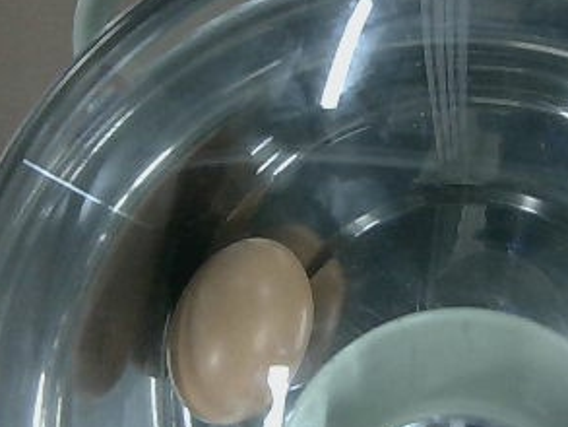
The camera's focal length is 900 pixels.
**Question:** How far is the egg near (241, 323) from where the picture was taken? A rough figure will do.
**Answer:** 11 in.

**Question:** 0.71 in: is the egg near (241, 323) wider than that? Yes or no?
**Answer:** Yes.

